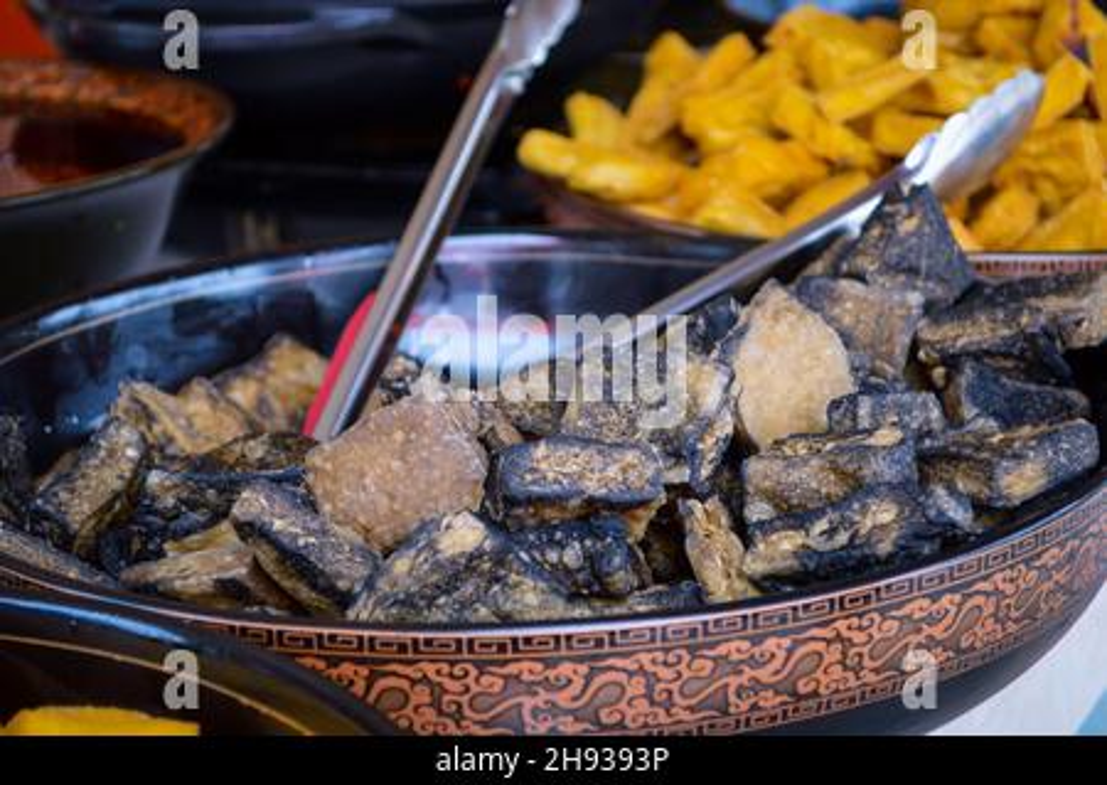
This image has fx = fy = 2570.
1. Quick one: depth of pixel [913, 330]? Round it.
0.79 m
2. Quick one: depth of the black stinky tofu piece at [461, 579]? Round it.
0.66 m
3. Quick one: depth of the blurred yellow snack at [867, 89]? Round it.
1.02 m
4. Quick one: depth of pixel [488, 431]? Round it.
0.72 m
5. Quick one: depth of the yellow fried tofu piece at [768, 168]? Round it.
1.03 m
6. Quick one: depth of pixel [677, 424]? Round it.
0.72 m
